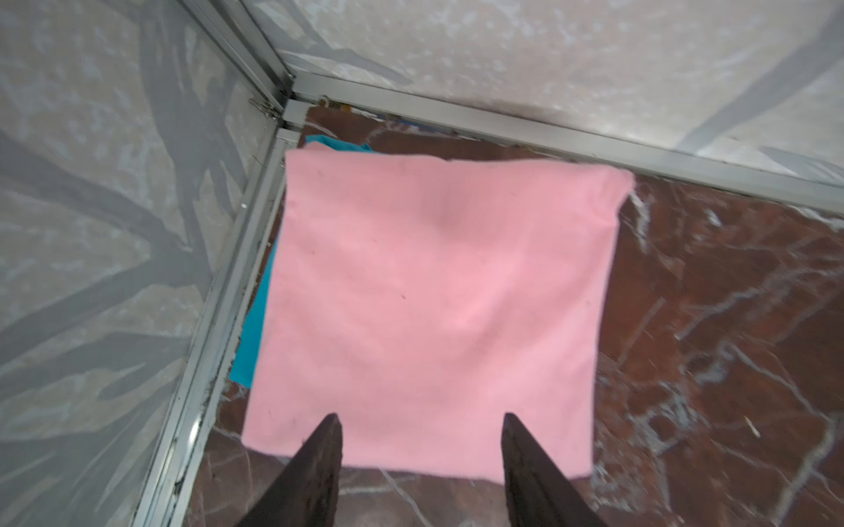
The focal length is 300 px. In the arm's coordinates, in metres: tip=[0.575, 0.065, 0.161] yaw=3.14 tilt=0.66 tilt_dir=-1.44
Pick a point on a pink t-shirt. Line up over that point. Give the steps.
Pink t-shirt: pixel (441, 269)
Spot straight below the gripper: (432, 376)
Gap right in the picture: about 0.006 m
Gap up in the picture: about 0.065 m
Picture right, in the arm's axes = (cos(yaw), sin(yaw)) = (cos(3.14), sin(3.14)) = (-1.000, 0.002)
Picture up, in the arm's axes = (-sin(yaw), cos(yaw)) = (-0.002, -1.000)
Move = gap right * picture right + gap up * picture up = 0.006 * (-1.000, 0.002) + 0.065 * (-0.002, -1.000) = (-0.006, -0.065) m
Target = tip + move = (0.575, 0.065) + (-0.006, -0.065) = (0.569, 0.000) m
Distance to move = sqrt((-0.006)^2 + (-0.065)^2) = 0.065 m
Already lined up (within 0.02 m)? 0.065 >= 0.02, so no
